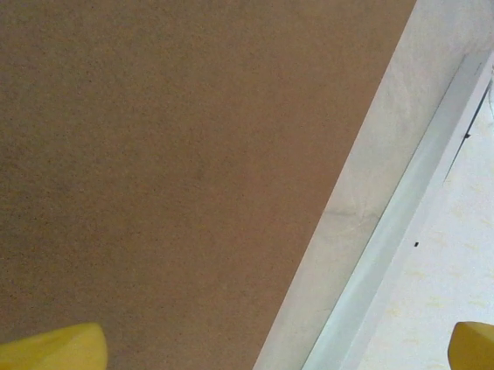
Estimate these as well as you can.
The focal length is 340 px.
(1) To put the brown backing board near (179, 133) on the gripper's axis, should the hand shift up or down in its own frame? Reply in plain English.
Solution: For pointing at the brown backing board near (179, 133), the required vertical shift in the gripper frame is up.
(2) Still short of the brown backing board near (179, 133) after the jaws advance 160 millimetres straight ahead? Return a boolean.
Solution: false
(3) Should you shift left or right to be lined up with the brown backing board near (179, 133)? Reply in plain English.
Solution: Relative to my fingers, the brown backing board near (179, 133) is on my left.
